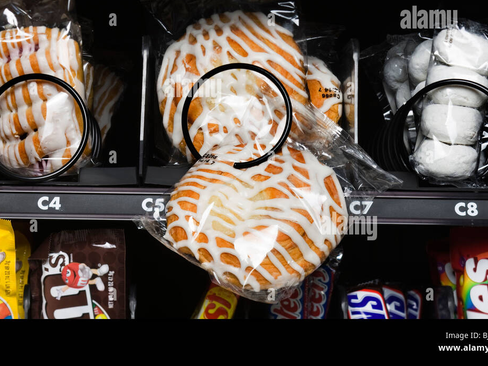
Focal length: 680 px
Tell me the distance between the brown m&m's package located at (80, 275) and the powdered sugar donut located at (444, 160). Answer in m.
0.267 m
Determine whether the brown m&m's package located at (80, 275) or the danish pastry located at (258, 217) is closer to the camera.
the danish pastry
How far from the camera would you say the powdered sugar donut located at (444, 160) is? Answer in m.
0.452 m
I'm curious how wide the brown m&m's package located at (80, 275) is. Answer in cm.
6.8 cm
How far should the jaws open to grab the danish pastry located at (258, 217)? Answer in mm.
113 mm
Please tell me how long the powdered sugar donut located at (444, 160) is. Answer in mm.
42 mm
